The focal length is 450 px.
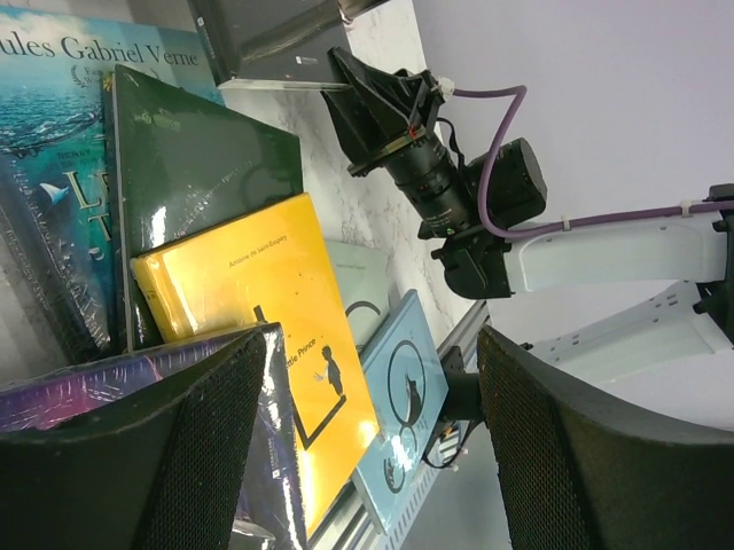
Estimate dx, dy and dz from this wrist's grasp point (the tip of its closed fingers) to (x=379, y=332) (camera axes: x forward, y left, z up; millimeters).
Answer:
(311, -7, -38)

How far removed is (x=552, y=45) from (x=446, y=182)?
0.464 m

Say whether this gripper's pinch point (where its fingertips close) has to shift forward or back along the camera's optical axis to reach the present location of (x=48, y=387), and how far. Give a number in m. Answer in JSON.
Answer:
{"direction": "forward", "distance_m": 0.027}

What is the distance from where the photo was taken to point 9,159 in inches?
7.82

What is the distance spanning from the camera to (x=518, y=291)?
1.445ft

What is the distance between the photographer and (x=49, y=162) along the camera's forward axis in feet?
0.692

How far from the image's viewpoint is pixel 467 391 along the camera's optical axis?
0.572 m

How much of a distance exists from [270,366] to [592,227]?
318 millimetres

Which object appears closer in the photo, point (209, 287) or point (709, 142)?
point (209, 287)

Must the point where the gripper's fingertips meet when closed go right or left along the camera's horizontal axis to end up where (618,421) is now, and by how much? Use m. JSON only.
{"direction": "right", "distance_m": 0.041}

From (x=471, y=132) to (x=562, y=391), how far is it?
0.767m

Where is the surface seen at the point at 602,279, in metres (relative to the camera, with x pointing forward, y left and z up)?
(0.405, -0.208, -0.002)

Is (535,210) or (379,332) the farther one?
(379,332)

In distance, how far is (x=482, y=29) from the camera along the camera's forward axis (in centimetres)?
73.6

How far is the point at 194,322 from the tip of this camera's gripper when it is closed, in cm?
12.8

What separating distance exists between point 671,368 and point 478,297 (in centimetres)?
52.9

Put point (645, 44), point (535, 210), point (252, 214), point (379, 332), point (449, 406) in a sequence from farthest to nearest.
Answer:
point (645, 44), point (449, 406), point (379, 332), point (535, 210), point (252, 214)

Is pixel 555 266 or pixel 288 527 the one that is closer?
pixel 288 527

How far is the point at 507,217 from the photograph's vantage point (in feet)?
1.360

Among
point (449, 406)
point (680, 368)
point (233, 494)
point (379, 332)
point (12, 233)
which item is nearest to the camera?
point (233, 494)

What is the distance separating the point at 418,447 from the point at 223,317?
314 mm

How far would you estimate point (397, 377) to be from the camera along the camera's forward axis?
466 millimetres

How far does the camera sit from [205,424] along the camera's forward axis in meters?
0.096

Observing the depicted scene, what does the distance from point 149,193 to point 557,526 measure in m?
0.236

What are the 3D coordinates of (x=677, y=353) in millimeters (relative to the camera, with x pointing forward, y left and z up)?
(418, -285, -72)

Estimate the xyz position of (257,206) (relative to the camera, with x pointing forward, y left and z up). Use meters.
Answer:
(0.307, 0.079, 0.048)

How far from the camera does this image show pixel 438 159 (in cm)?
39.0
